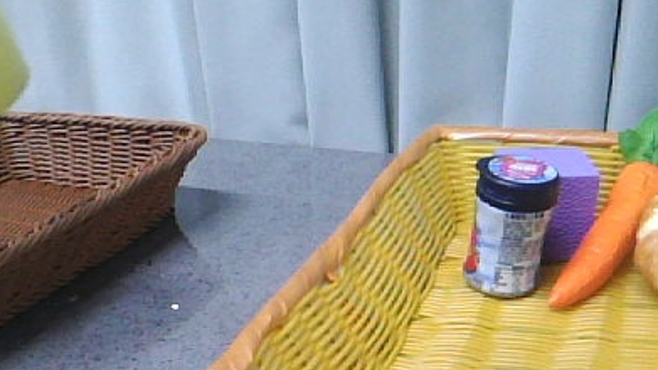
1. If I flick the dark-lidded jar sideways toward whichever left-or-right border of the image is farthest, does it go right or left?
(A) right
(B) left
(B) left
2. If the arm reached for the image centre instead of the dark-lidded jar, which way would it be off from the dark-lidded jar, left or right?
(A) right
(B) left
(B) left
